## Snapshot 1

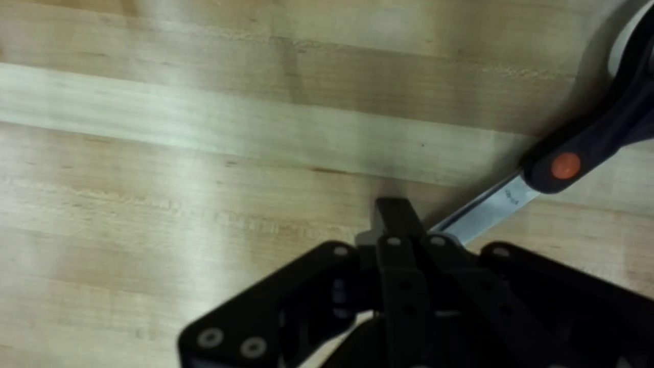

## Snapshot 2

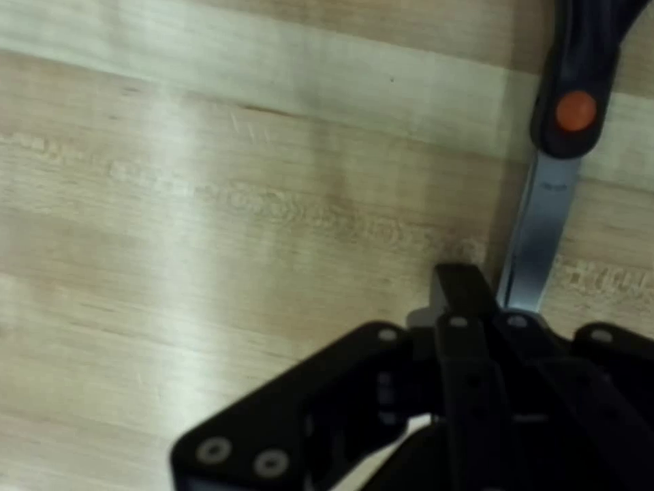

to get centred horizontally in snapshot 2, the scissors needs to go left.
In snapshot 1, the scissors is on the right.
